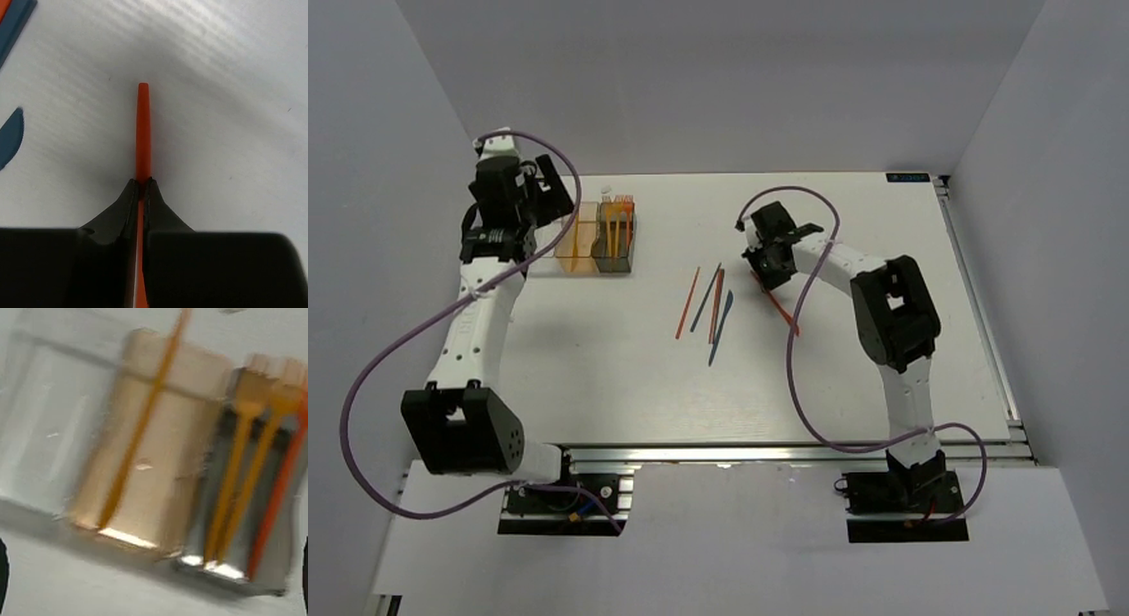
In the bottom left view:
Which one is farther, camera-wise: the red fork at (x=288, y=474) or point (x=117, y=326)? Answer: point (x=117, y=326)
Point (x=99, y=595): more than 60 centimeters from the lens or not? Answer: no
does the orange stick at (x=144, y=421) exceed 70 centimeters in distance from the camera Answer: no
